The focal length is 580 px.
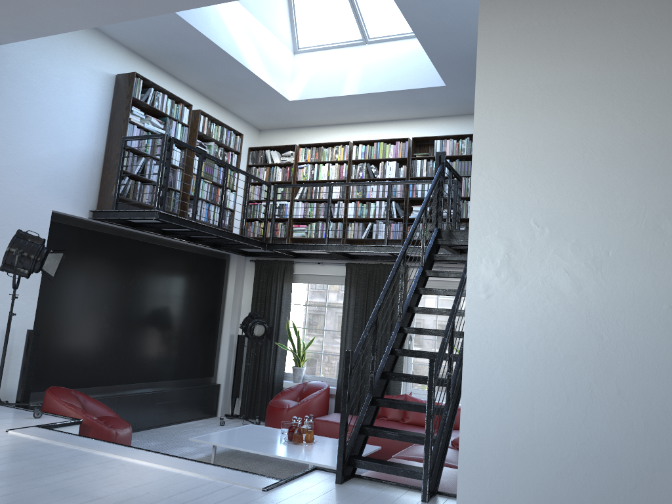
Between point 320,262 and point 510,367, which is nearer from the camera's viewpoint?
point 510,367

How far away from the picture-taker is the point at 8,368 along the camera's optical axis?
555cm

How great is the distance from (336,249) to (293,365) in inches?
87.3

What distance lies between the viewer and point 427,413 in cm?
352

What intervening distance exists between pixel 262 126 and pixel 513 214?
683 centimetres

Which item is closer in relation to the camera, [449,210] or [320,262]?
[449,210]

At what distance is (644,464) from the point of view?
104 inches

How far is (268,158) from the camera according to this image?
9.07 meters

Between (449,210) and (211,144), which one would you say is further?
(211,144)

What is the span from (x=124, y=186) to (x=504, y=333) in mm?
4913

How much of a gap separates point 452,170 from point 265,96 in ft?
9.85

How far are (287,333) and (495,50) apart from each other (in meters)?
5.92

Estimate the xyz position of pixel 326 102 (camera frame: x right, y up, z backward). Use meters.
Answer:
(-0.13, 1.76, -8.08)

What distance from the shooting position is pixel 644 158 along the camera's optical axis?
2.87 m

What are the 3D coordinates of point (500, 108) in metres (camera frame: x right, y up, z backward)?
(0.91, 0.66, -3.22)

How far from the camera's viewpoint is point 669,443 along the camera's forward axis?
2.62 metres

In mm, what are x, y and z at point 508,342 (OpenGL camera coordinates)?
(886, -582, -2981)

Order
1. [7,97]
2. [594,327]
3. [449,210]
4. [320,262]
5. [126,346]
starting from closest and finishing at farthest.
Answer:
[594,327] < [7,97] < [449,210] < [126,346] < [320,262]

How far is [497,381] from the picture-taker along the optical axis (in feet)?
9.75

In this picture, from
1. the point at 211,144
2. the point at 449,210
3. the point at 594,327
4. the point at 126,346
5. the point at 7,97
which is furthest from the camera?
the point at 211,144

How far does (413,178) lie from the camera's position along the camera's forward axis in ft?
26.3

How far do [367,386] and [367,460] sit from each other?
164 inches

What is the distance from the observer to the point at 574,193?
9.77 ft
